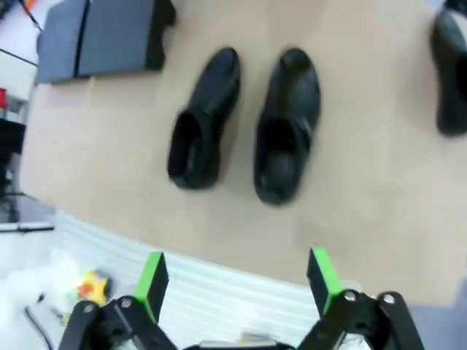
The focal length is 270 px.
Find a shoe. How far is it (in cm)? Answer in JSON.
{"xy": [287, 123], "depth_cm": 34.3}
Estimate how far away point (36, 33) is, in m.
2.22
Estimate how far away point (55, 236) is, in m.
0.79
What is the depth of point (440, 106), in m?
0.33
